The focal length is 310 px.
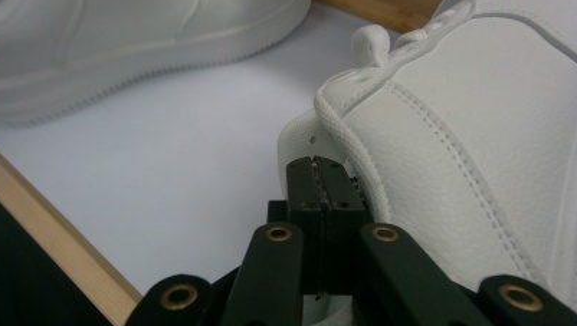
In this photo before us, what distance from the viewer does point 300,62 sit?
0.264 meters

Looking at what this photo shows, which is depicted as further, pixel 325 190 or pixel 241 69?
pixel 241 69

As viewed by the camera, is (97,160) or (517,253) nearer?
(517,253)

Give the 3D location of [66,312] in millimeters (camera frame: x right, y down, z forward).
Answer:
(-117, 79, 161)

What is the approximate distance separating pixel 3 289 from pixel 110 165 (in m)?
0.087

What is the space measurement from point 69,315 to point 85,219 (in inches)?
2.16

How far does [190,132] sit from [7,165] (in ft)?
0.409

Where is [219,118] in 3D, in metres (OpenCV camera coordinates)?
(-0.051, -0.033, 0.232)

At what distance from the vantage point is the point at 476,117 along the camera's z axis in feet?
0.355

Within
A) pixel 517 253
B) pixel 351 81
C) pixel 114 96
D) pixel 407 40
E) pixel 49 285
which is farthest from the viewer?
pixel 114 96

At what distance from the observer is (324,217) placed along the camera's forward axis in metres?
0.082

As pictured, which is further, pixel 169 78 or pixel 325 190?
pixel 169 78

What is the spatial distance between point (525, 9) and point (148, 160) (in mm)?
228

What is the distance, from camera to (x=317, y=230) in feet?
0.265

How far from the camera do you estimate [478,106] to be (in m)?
0.112

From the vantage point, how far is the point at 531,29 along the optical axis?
0.483ft

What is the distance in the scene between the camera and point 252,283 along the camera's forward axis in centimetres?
5.8

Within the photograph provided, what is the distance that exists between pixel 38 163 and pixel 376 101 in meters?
0.229

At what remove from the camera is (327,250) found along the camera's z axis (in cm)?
8.1

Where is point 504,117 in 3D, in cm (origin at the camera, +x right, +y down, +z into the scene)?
(7.7, -1.6, 11.2)

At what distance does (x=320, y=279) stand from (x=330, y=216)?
0.65 inches

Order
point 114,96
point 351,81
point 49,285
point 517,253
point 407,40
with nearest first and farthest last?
point 517,253
point 351,81
point 407,40
point 49,285
point 114,96

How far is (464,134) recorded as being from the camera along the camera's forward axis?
0.100 metres
